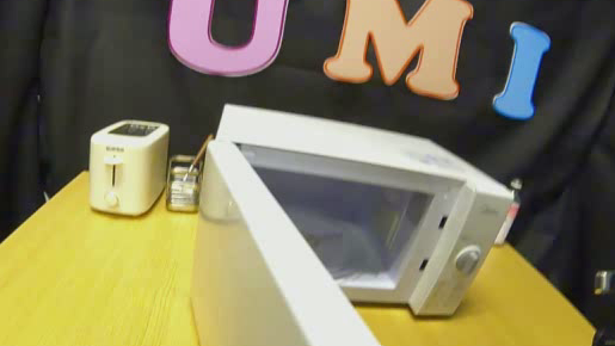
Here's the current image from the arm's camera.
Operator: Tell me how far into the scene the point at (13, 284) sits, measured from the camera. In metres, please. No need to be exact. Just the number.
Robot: 0.35
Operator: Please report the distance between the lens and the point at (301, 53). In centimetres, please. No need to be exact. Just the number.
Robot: 77
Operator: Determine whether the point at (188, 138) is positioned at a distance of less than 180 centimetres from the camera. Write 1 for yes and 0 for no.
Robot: 1
